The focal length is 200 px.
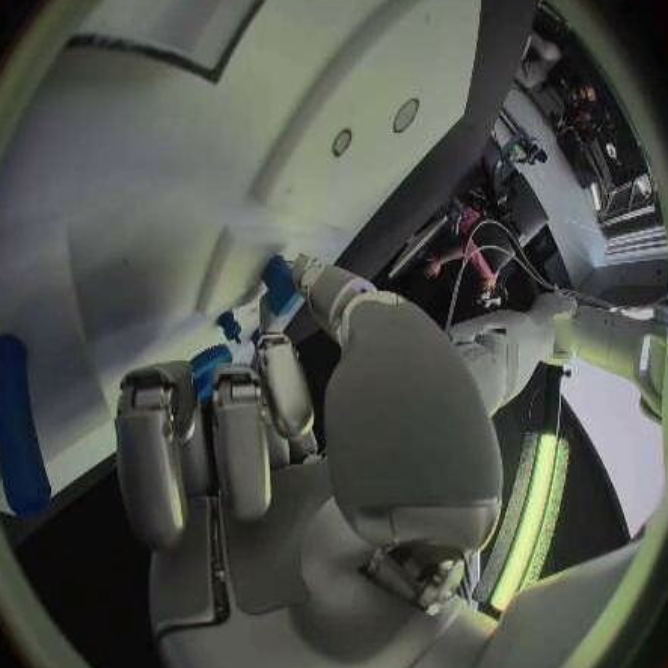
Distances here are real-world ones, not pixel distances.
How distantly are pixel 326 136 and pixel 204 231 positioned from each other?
2.49 inches

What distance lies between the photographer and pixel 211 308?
10.9 cm

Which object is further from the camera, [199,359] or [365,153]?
[199,359]

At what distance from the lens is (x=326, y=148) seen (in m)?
0.081

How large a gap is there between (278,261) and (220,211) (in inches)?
2.06

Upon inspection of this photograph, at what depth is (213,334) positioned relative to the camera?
5.82 inches

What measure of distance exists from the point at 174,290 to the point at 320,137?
0.293 feet

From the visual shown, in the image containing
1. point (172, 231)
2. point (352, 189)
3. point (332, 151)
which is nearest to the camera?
point (172, 231)

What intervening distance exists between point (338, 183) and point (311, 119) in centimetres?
5.0

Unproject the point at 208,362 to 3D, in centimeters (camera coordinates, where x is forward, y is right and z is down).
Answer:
(15.3, -10.6, 1.9)

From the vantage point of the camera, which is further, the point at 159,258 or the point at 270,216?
the point at 270,216

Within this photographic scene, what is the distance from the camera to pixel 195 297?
3.89 inches

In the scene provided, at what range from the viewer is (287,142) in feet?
0.224

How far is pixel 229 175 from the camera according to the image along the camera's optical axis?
2.47 inches

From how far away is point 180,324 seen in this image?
0.103 metres

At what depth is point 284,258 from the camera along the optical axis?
136 mm

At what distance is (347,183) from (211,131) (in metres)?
0.093

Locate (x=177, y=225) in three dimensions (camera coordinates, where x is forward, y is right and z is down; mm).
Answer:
(60, -60, -34)

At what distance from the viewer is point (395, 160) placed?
0.136 meters

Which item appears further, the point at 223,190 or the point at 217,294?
the point at 217,294

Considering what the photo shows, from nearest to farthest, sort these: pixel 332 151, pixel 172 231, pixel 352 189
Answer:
pixel 172 231 → pixel 332 151 → pixel 352 189

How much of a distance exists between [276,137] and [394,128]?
0.078 metres

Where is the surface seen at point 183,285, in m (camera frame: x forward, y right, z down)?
(0.084, -0.075, -0.020)
